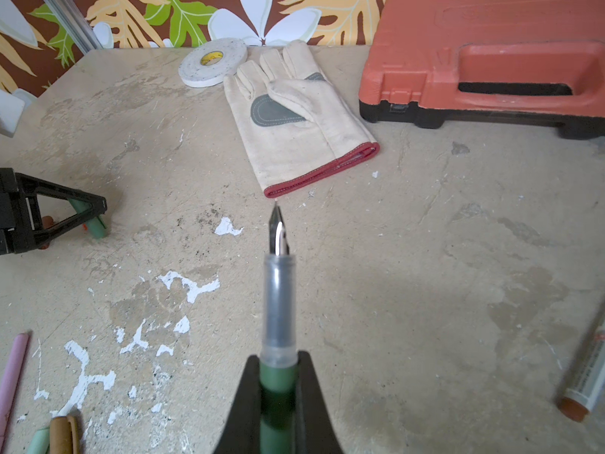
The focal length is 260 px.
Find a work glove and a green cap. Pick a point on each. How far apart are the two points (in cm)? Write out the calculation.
Work glove: at (297, 129), depth ≈ 29.8 cm
Green cap: at (95, 229), depth ≈ 29.1 cm
Offset across the image ≈ 25.6 cm
Depth offset = 29.8 - 29.1 = 0.7 cm
Total distance = sqrt(offset across the image^2 + depth offset^2) = sqrt(25.6^2 + 0.7^2) = 25.6 cm
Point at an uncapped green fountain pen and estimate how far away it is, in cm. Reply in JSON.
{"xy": [278, 310], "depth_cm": 8.2}
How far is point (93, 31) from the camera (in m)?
0.611
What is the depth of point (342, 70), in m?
0.357
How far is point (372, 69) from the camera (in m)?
0.255
